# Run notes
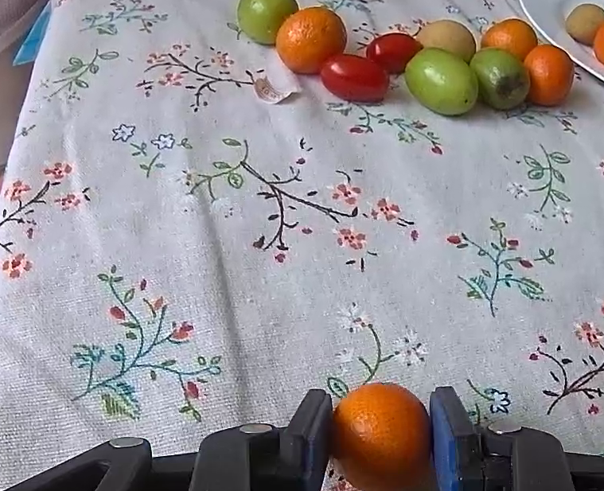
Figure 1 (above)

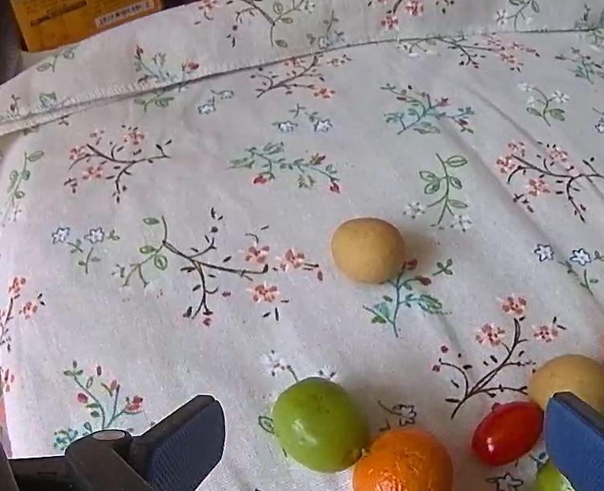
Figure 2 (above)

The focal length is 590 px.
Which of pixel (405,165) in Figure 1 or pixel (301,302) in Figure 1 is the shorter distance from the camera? pixel (301,302) in Figure 1
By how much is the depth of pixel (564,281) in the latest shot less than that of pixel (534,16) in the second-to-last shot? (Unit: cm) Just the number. 9.2
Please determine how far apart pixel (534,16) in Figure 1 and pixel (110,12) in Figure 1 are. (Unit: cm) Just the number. 25.1
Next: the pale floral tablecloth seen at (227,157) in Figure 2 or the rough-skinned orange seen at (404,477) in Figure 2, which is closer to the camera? rough-skinned orange
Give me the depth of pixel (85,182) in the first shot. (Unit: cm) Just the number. 21.6
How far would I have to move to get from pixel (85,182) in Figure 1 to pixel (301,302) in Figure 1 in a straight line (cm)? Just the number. 9.6
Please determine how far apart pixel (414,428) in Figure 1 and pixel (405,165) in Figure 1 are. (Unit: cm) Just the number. 12.9
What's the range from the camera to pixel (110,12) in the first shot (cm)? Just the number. 29.8
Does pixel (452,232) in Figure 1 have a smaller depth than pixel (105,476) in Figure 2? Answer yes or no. no
